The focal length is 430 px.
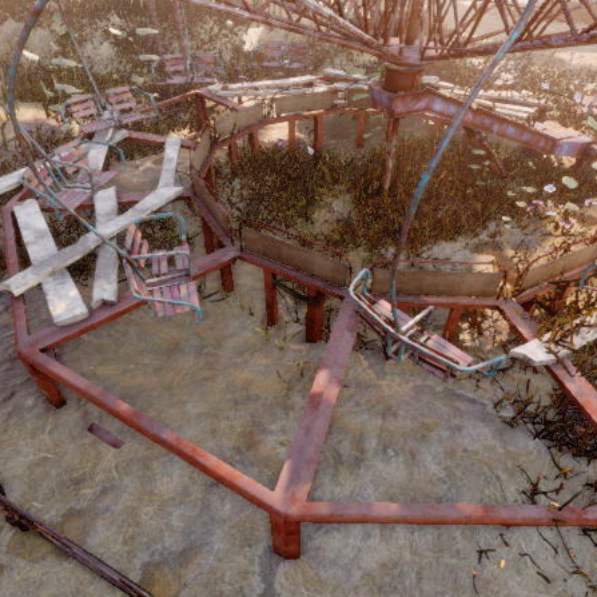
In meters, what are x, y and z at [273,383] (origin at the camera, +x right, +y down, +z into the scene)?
(-0.31, 1.08, 5.29)

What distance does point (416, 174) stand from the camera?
874 centimetres

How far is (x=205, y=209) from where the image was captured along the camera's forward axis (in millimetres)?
6590

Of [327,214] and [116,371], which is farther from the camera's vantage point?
[327,214]

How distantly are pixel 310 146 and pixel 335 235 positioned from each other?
414 centimetres

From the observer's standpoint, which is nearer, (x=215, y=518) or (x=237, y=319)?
(x=215, y=518)

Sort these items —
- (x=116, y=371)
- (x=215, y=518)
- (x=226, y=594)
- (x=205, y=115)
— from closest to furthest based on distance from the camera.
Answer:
(x=226, y=594) < (x=215, y=518) < (x=116, y=371) < (x=205, y=115)

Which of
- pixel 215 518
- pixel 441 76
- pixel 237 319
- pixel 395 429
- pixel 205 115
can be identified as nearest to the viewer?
pixel 215 518

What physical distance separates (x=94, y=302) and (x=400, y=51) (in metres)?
5.00

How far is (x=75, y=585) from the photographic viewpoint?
3.54 meters

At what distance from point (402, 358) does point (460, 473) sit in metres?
1.60

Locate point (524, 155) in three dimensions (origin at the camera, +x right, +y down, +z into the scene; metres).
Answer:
(5.31, -3.32, 10.03)

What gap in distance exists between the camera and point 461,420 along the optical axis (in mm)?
4540

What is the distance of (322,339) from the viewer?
5918mm

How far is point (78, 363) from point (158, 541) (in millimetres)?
2797

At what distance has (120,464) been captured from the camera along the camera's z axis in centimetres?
443

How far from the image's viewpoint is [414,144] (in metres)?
9.85

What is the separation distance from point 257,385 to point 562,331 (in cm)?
356

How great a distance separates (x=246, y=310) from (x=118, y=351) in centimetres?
190

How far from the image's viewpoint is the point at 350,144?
1101 centimetres

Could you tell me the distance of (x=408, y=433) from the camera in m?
4.48

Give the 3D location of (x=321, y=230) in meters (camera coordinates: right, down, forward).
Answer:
(0.43, -1.21, 7.90)

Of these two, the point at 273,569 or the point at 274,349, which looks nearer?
the point at 273,569
